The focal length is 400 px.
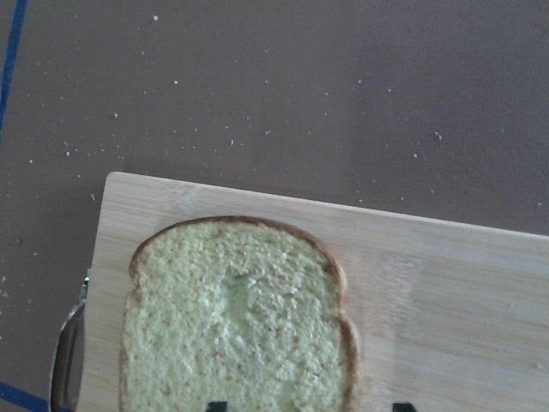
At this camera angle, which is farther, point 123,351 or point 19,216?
point 19,216

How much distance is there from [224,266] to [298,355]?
0.167 ft

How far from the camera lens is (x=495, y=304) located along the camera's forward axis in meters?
0.165

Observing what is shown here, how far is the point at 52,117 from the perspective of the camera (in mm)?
255

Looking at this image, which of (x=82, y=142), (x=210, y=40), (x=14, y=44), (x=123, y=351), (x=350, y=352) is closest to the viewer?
(x=350, y=352)

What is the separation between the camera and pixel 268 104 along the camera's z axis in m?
0.213

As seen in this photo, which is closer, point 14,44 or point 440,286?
point 440,286

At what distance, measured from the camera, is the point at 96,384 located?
0.215 meters

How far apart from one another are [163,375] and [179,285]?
0.043m

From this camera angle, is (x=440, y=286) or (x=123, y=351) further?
(x=123, y=351)

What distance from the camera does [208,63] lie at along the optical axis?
0.737 ft

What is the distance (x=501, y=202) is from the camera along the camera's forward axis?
0.589 ft

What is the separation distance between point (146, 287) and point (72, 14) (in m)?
0.187

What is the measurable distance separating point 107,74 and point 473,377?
0.832 ft

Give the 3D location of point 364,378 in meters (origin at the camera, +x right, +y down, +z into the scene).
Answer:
(0.040, 0.078, 0.179)

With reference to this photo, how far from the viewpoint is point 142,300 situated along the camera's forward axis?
0.628ft

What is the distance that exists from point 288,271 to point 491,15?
15.2 cm

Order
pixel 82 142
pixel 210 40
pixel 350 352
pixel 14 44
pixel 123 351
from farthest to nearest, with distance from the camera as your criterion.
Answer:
pixel 14 44 > pixel 82 142 > pixel 210 40 > pixel 123 351 > pixel 350 352

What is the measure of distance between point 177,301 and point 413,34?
0.563ft

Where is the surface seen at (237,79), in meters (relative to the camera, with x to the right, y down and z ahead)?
(-0.021, -0.069, 0.219)

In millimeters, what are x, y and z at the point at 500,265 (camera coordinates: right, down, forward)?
(94, 26, 166)

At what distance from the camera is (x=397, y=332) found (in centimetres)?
17.6

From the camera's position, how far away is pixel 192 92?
0.744 feet
